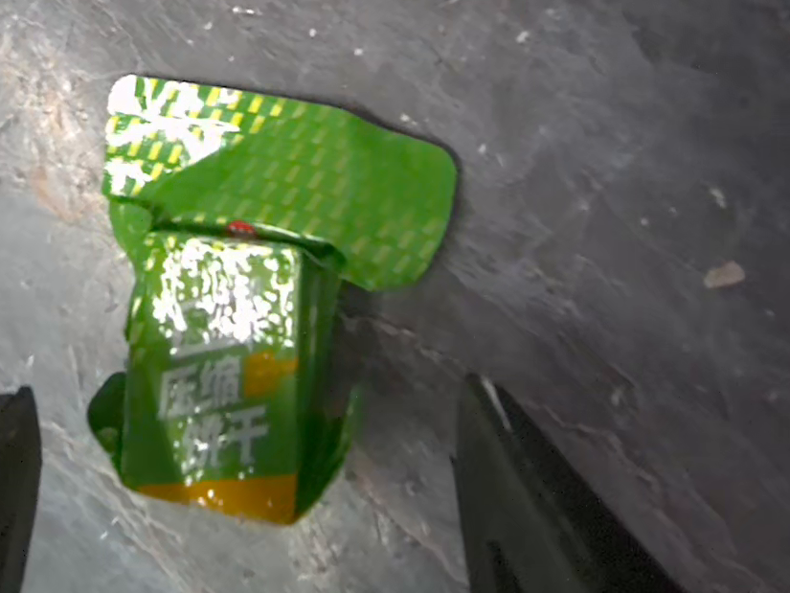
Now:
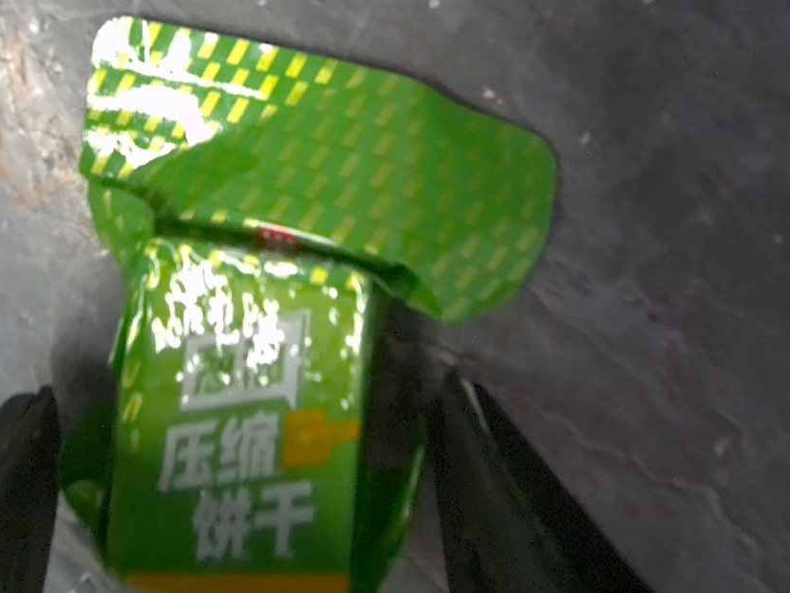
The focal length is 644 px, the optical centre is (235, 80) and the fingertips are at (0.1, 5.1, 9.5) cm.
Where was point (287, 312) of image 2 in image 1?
[244, 280]
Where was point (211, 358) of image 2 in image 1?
[191, 319]
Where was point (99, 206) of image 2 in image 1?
[116, 218]
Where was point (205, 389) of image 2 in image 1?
[188, 342]
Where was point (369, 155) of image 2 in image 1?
[307, 166]
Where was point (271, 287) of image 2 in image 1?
[233, 264]
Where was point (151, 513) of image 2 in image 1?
[152, 438]
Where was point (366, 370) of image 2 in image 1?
[301, 321]
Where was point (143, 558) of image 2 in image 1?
[145, 472]
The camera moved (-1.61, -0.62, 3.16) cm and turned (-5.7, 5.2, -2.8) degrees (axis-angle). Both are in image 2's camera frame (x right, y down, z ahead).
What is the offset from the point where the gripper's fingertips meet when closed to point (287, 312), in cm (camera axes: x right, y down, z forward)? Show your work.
Same point in image 1: (244, 280)
Lens distortion: small
Corrected for the turn = (244, 280) rotated by (5.7, -5.2, 2.8) degrees = (178, 211)
Disparity in x = 178 - 287 = -109 px
Pixels from centre = 178 - 235 = -57 px
Depth = (focal length · move right - pixels from centre · move ahead) / disparity = (644 · (-1.61) - (-57) · 3.16) / (-109) = (-1036.84 - (-180.12)) / (-109) = -856.72 / (-109) = 7.9 cm
Right of the camera = (x - centre x) · depth / focal length = (287 - 235) · 7.9 / 644 = 0.6 cm
Down from the camera = (y - centre y) · depth / focal length = (312 - 80) · 7.9 / 644 = 2.8 cm
Offset = (right, down, depth) - fingertips = (0.6, 2.8, 7.9) - (0.1, 5.1, 9.5) = (0.5, -2.3, -1.6) cm
Between the fingers? no
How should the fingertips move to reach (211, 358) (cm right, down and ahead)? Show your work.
Same point in image 1: (191, 319)
Lens distortion: small
Corrected for the turn = (191, 319) rotated by (5.7, -5.2, 2.8) degrees = (124, 247)
Disparity in y = 247 - 358 = -111 px
Pixels from centre = 247 - 80 = 167 px
Depth = (focal length · move down - pixels from centre · move ahead) / disparity = (644 · (-0.62) - 167 · 3.16) / (-111) = (-399.28 - 527.72) / (-111) = -927 / (-111) = 8.4 cm
Right of the camera ≈ -0.3 cm
Down from the camera ≈ 3.4 cm
Offset = (right, down, depth) - fingertips = (-0.3, 3.4, 8.4) - (0.1, 5.1, 9.5) = (-0.4, -1.7, -1.1) cm
Between the fingers? no
